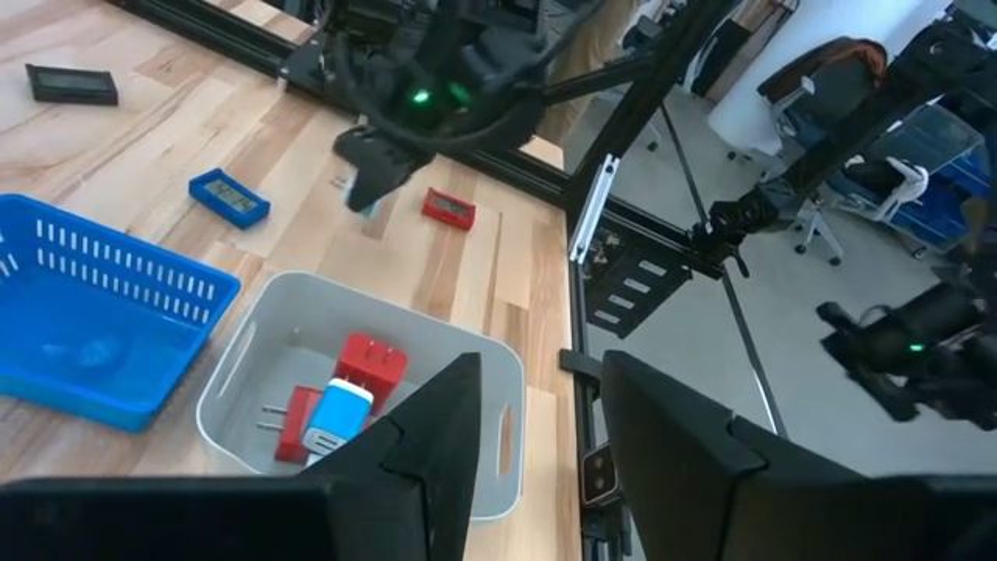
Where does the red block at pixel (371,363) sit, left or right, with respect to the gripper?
Left, as far as I can tell.
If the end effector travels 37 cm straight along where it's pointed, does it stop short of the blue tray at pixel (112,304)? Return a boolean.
false
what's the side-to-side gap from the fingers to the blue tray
Close to 29.3 cm to the left.
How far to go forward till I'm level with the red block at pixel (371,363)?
Close to 22.4 cm.
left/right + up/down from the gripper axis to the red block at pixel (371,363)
To center the red block at pixel (371,363) on the tool axis, the gripper moves 10.4 cm to the left and 12.0 cm down.
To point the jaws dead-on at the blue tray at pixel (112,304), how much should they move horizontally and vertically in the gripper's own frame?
Move 29.3 cm to the left and 8.1 cm down.
